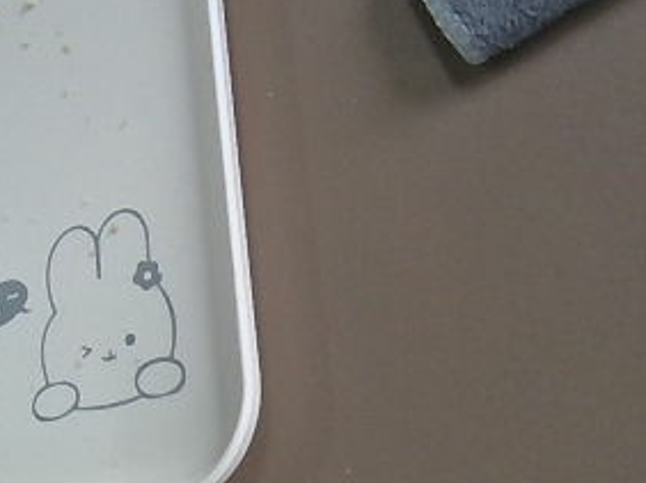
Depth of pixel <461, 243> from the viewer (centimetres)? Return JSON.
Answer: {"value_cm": 28.7}
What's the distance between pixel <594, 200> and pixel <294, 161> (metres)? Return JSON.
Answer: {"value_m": 0.089}
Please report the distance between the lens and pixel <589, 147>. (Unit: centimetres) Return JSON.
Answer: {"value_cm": 27.8}
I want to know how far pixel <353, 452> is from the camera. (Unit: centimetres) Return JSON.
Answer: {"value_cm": 28.6}
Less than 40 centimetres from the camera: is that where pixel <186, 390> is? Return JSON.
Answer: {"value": true}
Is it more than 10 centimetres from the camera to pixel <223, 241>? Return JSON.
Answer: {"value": true}
